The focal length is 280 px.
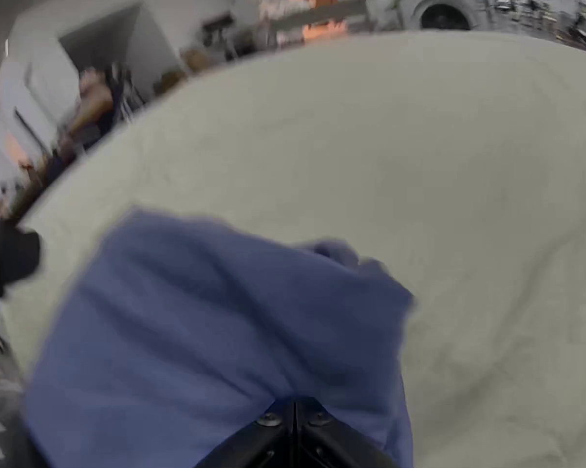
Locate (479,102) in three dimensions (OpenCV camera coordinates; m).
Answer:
(0.201, -0.155, 0.243)

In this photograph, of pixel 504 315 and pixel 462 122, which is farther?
pixel 462 122

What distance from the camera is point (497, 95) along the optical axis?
0.822ft

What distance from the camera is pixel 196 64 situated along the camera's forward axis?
4814mm

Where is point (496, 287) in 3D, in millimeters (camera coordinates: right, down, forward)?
(102, 23, 113)

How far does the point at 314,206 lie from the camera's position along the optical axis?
194 millimetres

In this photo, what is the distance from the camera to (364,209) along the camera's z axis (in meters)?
0.176

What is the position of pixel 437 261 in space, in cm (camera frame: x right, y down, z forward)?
(7.6, 1.3, 13.3)

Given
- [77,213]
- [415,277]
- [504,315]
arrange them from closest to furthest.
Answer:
1. [504,315]
2. [415,277]
3. [77,213]

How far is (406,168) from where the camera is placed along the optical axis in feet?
0.635

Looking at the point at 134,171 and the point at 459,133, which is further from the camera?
the point at 134,171

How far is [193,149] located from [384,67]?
327 mm

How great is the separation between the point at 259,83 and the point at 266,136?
31.8 cm

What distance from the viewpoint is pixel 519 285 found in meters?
0.108

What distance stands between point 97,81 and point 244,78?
1464mm

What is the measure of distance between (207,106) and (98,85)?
148.4 centimetres

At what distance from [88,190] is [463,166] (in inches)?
24.21

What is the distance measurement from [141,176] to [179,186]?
0.134m

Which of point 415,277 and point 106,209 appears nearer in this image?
point 415,277

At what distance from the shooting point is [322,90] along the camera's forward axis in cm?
37.9

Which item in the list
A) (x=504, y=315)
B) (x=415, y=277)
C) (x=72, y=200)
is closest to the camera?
(x=504, y=315)

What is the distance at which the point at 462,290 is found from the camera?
0.119m

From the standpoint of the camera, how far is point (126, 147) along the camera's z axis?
0.596 m
